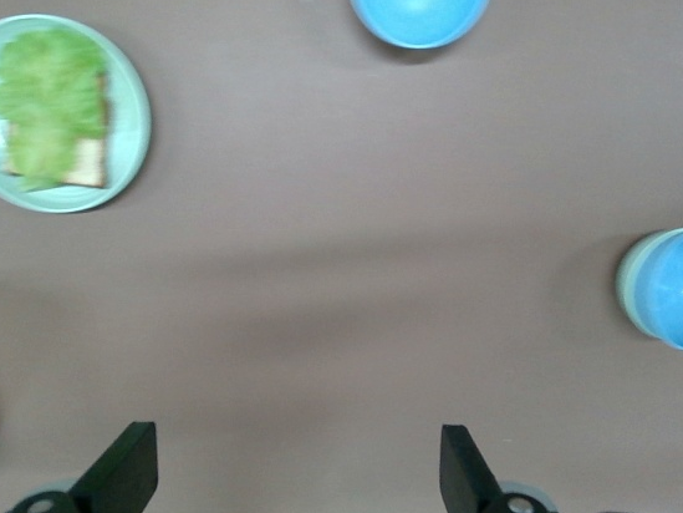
depth at the spot at pixel <657, 112>:
56.1 cm.
green bowl position in the image:
<626, 290>
